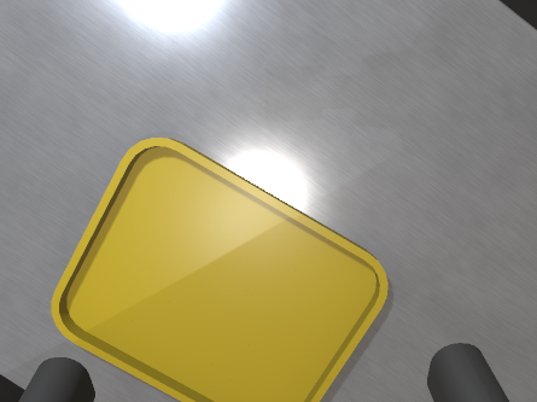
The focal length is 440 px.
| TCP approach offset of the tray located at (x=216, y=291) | 10.0 inches |
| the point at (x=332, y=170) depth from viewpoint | 15.9 inches |
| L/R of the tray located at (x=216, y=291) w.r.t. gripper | left |
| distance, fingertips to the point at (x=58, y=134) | 14.4 inches |
